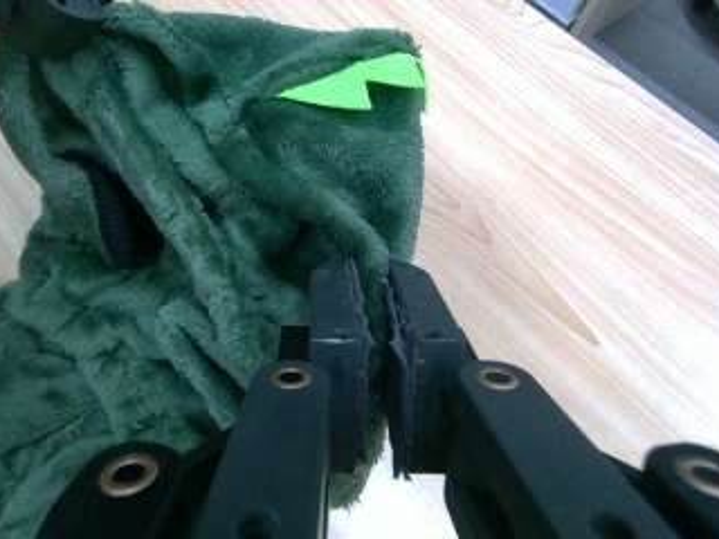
Q: Check whether the distance from the camera to pixel (257,418) is below 4 centimeters.
A: Nope.
Q: What's the range from the camera to pixel (147,162)? Tell me briefly.
A: The depth of pixel (147,162) is 11.7 centimeters.
Q: Looking at this photo, would you say pixel (677,66) is nearer to the camera than pixel (25,510)?
A: Nope.
Q: which of pixel (410,295) and pixel (108,367) does the camera see from farther away
Tell me briefly.
A: For pixel (410,295) versus pixel (108,367), the deeper object is pixel (108,367).
Q: What's the depth to pixel (216,142)? Use a full sentence.
A: The distance from the camera to pixel (216,142) comes out to 11.9 centimeters.
